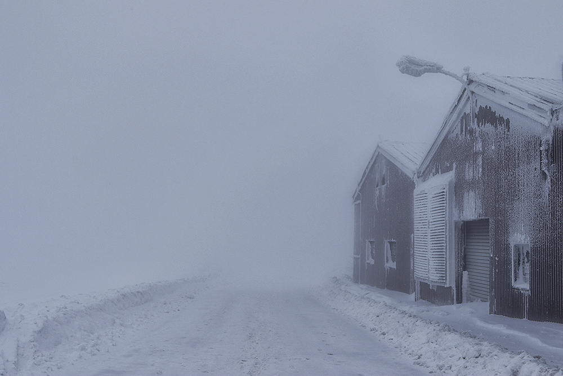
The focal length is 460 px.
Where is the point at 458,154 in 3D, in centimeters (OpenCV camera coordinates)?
(607, -116, 1590)

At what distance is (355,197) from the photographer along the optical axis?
30.2m

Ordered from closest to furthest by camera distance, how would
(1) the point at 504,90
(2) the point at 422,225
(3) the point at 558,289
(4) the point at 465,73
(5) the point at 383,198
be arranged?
(3) the point at 558,289 < (1) the point at 504,90 < (4) the point at 465,73 < (2) the point at 422,225 < (5) the point at 383,198

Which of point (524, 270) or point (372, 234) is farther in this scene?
point (372, 234)

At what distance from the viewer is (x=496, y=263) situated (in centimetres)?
1291

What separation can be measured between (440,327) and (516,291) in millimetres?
3048

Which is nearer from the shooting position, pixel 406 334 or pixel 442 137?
pixel 406 334

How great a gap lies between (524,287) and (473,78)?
21.5 ft

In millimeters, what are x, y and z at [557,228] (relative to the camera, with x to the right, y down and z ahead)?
(6244, 906, 10500)

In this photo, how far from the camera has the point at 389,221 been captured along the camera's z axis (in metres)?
23.4

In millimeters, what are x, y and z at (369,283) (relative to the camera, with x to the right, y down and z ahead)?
(5071, 5511, 26844)

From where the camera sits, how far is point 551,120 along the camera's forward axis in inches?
420

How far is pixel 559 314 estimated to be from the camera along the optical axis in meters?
10.5

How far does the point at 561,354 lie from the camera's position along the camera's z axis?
7754 mm

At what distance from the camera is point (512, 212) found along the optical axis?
40.0ft

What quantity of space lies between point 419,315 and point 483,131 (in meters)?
5.85

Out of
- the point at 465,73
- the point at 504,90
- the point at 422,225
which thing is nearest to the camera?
the point at 504,90

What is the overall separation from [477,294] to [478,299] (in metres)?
0.17

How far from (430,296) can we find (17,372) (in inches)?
551

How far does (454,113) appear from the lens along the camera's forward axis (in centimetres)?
1611

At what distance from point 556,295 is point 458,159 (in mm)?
6374

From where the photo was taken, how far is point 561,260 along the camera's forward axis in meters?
10.4
